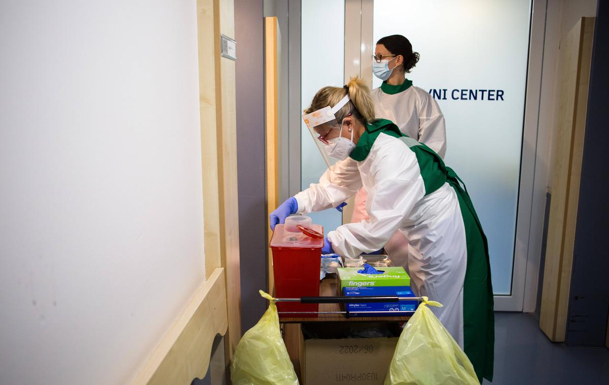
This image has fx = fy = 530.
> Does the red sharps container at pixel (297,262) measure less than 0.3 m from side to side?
Yes
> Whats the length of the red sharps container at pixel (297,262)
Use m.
About 0.31 m
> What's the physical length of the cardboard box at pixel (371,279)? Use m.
About 0.23 m
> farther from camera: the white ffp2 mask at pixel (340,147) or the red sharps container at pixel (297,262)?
The white ffp2 mask
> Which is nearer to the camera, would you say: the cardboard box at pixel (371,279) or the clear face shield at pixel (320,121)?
The cardboard box
